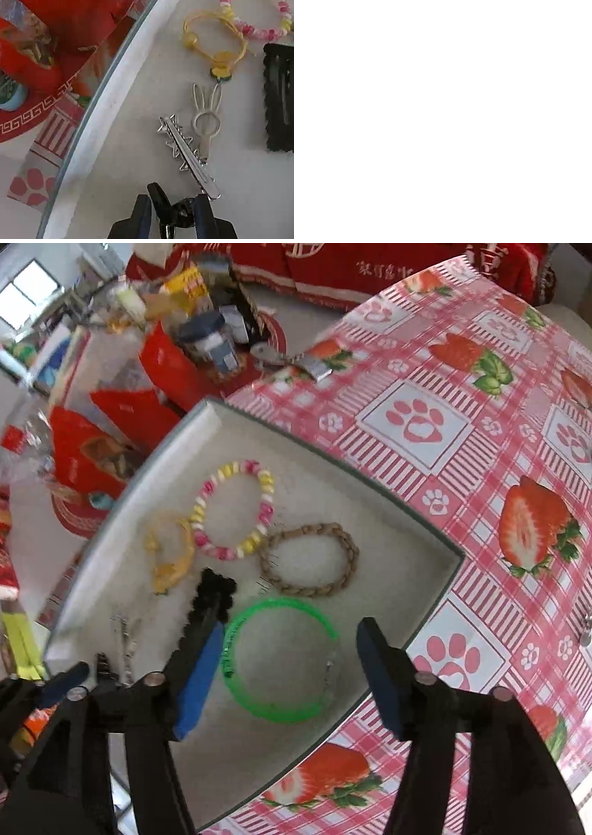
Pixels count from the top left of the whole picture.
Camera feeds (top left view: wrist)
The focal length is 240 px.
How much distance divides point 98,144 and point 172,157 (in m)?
0.052

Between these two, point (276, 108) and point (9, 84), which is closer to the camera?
point (276, 108)

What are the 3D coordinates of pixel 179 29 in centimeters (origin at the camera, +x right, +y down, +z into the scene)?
(2.5, -7.5, 18.4)

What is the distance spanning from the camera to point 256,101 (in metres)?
0.152

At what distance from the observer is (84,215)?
0.154 meters

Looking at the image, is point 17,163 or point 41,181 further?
point 17,163

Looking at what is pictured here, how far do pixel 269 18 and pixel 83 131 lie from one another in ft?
0.567

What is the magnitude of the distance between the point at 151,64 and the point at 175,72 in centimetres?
2.1

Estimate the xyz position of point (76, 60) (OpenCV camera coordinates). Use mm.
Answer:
(-137, -115, 438)

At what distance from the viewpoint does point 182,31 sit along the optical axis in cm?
17.7

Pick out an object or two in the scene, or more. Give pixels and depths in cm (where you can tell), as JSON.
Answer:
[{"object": "rabbit clip", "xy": [206, 117], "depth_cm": 15.6}, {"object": "shallow white tray", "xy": [108, 92], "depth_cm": 15.3}, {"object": "yellow hair tie", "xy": [213, 43]}, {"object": "small black clip", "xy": [170, 216], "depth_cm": 12.8}, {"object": "star clip", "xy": [190, 156], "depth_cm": 14.5}, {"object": "pink-yellow bead bracelet", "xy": [255, 9]}]

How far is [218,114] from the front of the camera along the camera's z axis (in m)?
0.155

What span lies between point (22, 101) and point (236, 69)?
42.7 centimetres

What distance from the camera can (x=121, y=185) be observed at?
155 millimetres

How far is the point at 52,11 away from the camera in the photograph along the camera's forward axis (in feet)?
1.112

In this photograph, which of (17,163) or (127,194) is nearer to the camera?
(127,194)

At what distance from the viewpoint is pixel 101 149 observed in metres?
0.166

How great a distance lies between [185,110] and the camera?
0.161m
